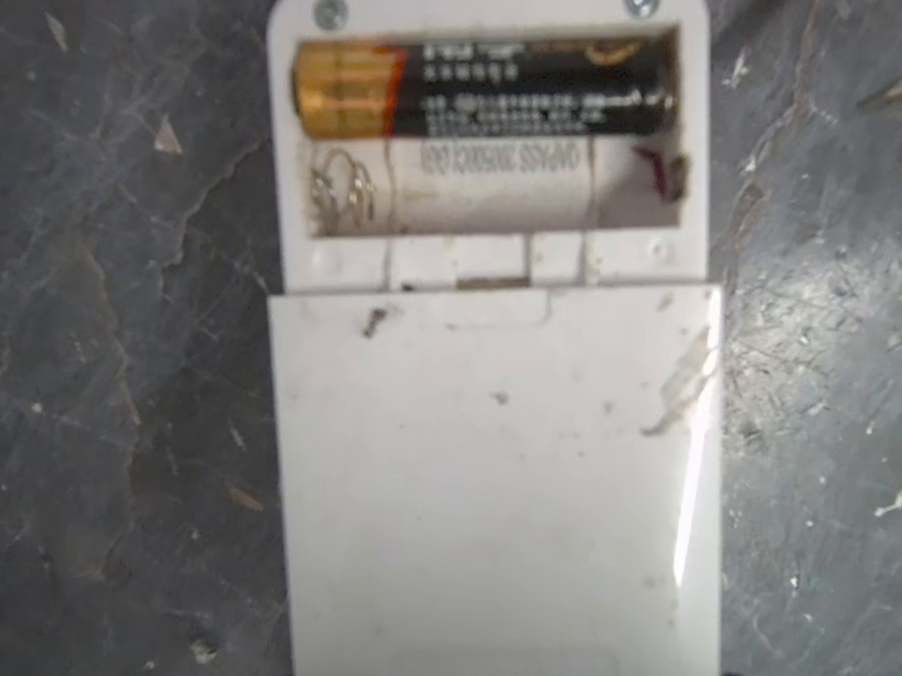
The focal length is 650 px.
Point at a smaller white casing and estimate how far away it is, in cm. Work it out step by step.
Position in the image: (499, 324)
Edges: (281, 460), (719, 455)
Size in pixels = sqrt((719 - 281)^2 + (460 - 455)^2) = 438 px
True size ≈ 5.3 cm
Depth = focal length * true size / size in pixels = 650 * 5.3 / 438 = 7.9 cm
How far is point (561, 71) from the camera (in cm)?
7.4
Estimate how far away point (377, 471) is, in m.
0.078
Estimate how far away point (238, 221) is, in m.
0.123
